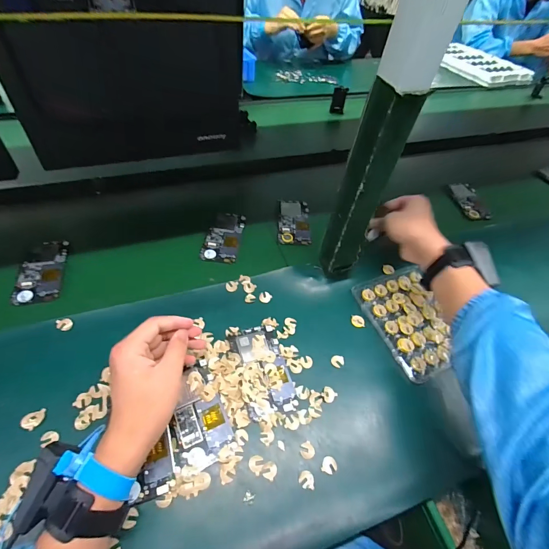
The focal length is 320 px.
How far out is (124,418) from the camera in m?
0.307

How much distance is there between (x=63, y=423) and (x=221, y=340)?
21.1 cm

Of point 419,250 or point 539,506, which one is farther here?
point 419,250

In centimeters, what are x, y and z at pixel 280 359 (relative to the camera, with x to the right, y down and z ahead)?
(0.9, 11.9, 44.9)

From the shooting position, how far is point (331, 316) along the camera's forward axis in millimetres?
506

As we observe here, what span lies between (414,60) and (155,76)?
0.473 m

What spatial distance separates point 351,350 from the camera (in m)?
0.478

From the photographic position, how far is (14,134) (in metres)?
0.558

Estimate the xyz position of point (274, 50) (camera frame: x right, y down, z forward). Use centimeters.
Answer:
(-0.1, -84.8, 120.7)

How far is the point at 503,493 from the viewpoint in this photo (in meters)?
0.286

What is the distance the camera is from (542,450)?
273 millimetres

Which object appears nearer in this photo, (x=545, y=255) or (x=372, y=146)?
(x=372, y=146)

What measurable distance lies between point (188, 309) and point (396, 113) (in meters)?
0.367

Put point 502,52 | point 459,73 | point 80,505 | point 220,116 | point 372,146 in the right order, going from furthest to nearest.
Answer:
point 502,52
point 459,73
point 220,116
point 372,146
point 80,505

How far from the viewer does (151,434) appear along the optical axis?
30.9 cm

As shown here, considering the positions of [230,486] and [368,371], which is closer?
[230,486]

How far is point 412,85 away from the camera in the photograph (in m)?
0.303

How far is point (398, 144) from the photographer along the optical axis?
360mm

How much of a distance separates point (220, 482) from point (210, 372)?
127 mm

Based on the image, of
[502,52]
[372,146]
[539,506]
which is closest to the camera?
[539,506]

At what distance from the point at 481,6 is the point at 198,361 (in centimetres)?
202.0

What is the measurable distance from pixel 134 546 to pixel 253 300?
1.049ft

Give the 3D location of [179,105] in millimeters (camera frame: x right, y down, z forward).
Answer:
(-185, -328, 620)
